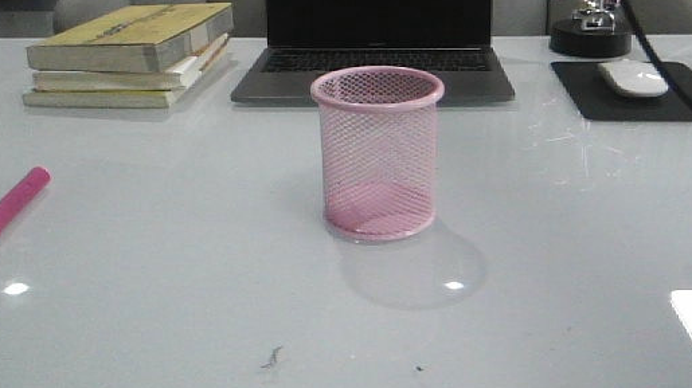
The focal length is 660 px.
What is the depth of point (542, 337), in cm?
35.9
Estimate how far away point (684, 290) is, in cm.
39.6
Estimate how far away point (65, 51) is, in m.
0.69
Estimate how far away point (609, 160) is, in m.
0.57
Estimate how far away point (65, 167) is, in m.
0.56
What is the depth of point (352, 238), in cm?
44.9
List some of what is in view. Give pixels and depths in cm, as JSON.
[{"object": "pink highlighter pen", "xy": [38, 179], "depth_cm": 50.8}, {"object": "pink mesh pen holder", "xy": [379, 120], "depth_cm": 41.5}, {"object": "middle white book", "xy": [174, 78], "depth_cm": 69.7}]
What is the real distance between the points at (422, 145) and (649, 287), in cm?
16.6
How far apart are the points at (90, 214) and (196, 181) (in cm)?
8.3
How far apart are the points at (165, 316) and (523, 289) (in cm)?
21.0
